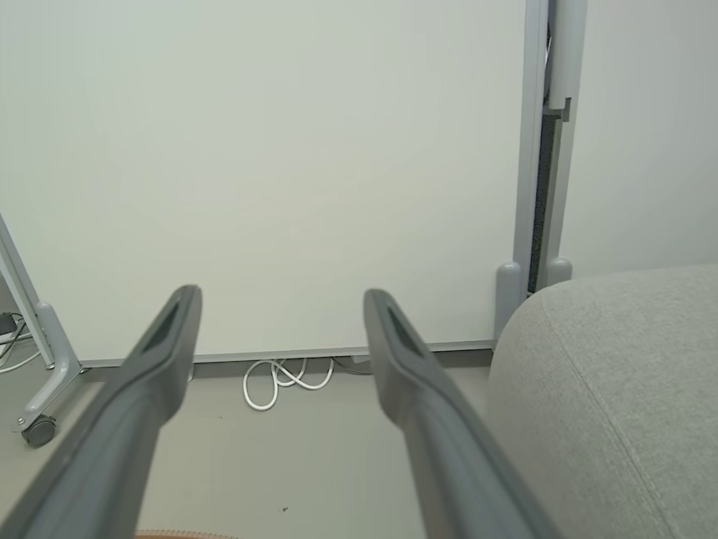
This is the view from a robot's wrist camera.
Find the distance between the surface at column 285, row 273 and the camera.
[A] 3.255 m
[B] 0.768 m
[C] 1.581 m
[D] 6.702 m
[B]
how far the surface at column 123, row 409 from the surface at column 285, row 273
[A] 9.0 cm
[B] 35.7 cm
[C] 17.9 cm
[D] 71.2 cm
[D]
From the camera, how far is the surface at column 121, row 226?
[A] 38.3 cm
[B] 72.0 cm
[B]
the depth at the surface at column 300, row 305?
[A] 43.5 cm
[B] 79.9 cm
[B]
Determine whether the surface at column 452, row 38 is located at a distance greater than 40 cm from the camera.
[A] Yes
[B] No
[A]
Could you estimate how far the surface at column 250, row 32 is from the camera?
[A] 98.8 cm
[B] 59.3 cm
[B]
